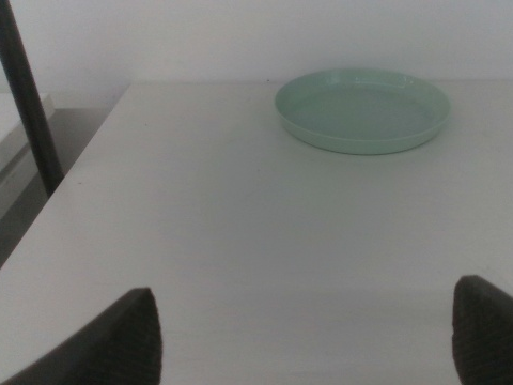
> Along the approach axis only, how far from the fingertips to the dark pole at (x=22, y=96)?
29.8 centimetres
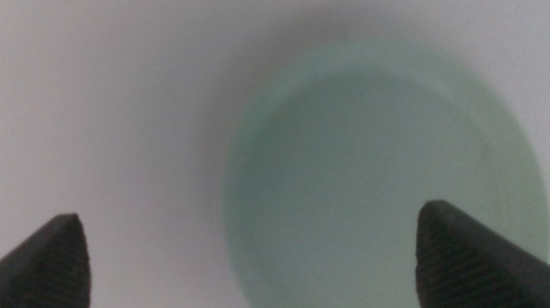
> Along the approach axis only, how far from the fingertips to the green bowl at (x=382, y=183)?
18.6 centimetres
